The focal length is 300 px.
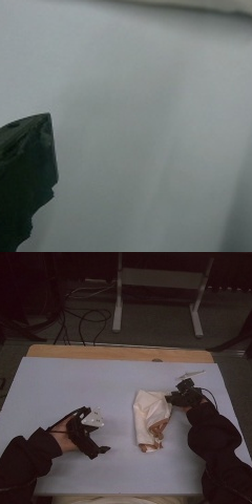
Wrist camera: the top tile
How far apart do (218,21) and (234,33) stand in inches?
0.53

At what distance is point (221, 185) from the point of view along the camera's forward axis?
0.141 meters

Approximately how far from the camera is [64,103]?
0.571 ft

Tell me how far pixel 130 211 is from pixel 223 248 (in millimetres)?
46

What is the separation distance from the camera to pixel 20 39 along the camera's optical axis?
198 mm

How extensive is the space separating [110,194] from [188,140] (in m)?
0.048

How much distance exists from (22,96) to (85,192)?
6.9 centimetres

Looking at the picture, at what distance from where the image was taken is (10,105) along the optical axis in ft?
0.593

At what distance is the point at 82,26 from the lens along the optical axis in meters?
0.192

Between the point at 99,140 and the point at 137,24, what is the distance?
78mm

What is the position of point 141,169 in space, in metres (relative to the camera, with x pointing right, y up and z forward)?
(0.008, -0.022, 0.152)

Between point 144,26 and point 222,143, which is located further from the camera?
point 144,26

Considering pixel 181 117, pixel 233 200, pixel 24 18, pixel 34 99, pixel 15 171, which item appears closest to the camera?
pixel 15 171

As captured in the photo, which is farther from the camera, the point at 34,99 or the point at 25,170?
the point at 34,99

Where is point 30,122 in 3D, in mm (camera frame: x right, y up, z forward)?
(-26, 1, 88)

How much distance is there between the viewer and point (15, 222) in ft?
0.251

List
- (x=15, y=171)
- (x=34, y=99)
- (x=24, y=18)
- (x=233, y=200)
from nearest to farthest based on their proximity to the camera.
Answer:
(x=15, y=171) → (x=233, y=200) → (x=34, y=99) → (x=24, y=18)

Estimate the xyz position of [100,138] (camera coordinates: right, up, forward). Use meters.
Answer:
(-0.013, -0.007, 0.162)

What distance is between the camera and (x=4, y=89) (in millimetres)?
186

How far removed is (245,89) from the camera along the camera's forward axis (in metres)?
0.155

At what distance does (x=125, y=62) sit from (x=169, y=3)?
0.050 metres

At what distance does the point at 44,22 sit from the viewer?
0.199 meters

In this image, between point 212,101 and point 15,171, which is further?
point 212,101
